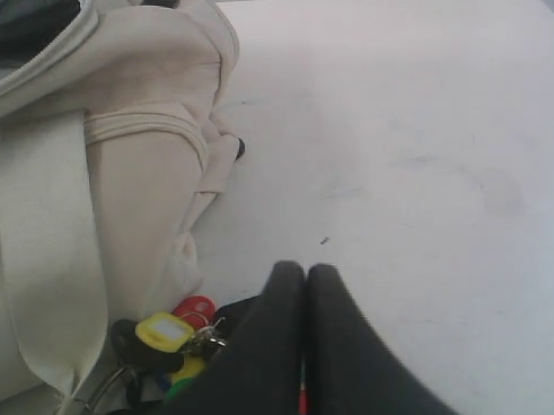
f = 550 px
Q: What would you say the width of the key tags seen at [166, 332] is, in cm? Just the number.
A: 2.2
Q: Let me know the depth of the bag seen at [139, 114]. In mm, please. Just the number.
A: 275
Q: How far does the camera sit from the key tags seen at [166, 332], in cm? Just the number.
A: 26.8
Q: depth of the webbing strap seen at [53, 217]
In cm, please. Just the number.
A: 24.8
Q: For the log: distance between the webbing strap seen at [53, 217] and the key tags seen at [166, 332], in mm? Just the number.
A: 76
